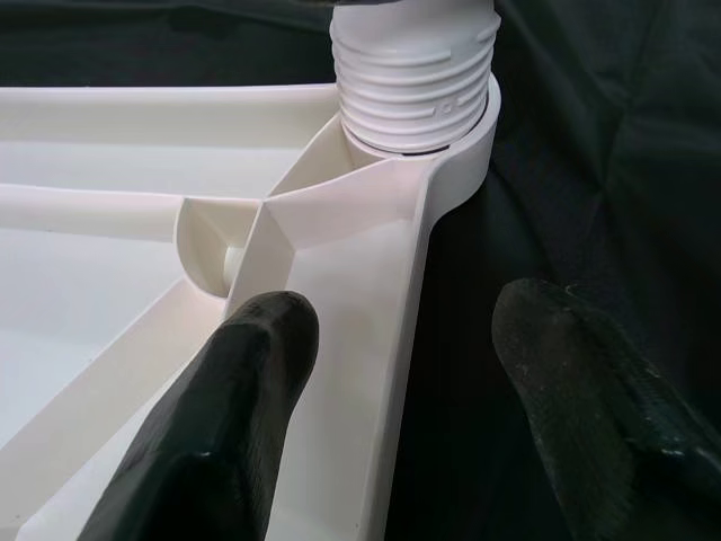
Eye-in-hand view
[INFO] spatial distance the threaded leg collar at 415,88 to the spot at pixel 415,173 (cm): 2.9
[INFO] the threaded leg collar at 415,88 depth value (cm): 14.0
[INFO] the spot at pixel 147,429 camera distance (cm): 6.1
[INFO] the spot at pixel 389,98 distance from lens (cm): 14.4
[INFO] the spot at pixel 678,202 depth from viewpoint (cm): 16.6
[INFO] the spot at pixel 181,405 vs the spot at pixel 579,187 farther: spot at pixel 579,187
